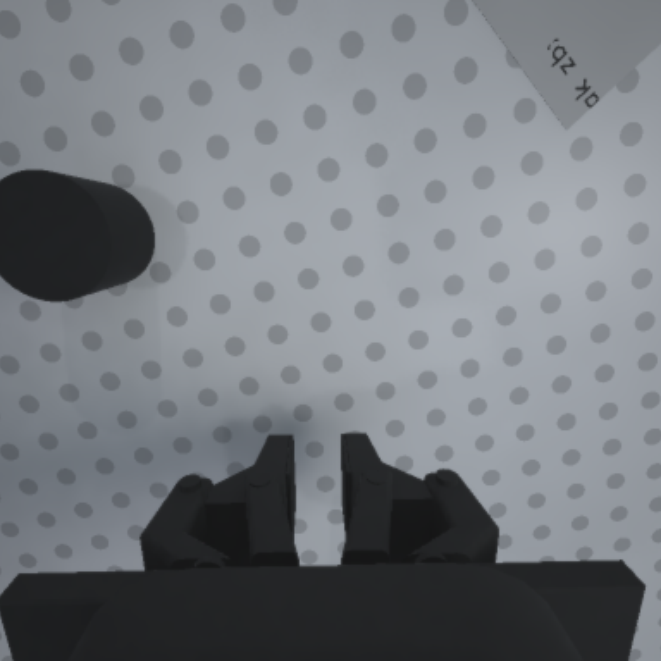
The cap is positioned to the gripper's left.
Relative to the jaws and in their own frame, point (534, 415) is 7.1 cm to the right, 0.7 cm up and 1.9 cm forward.
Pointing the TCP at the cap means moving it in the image up.
